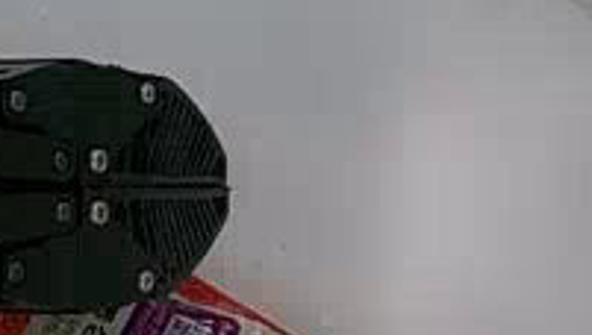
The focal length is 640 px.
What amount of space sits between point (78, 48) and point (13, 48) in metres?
0.02

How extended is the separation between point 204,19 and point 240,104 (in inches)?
1.57

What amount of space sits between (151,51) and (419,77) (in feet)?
0.45

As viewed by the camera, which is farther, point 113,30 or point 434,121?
point 434,121

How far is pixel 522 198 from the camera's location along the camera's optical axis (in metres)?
0.34

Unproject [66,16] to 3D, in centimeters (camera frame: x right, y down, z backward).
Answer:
(-8.1, -5.5, -25.5)

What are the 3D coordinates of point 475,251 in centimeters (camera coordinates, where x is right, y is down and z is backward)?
(8.9, 4.2, -30.7)

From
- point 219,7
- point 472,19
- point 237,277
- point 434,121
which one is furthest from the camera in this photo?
point 472,19

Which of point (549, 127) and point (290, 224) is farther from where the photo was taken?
point (549, 127)

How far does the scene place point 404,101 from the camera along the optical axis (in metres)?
0.32

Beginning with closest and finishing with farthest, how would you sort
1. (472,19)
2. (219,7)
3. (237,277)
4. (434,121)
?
(237,277)
(219,7)
(434,121)
(472,19)

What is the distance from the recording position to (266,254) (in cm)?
25.4

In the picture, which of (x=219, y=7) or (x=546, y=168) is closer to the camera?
(x=219, y=7)

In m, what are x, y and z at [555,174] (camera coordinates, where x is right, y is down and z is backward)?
(0.153, 0.004, -0.360)

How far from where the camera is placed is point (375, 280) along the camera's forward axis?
0.27m

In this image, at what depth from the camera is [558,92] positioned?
0.39 metres

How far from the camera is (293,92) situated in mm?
289

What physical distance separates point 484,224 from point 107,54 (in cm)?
18.9

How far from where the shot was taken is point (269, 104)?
0.28m

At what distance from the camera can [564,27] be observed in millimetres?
423

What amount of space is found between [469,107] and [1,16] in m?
0.22

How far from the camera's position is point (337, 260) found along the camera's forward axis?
0.27 meters

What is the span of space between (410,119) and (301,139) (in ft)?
0.22
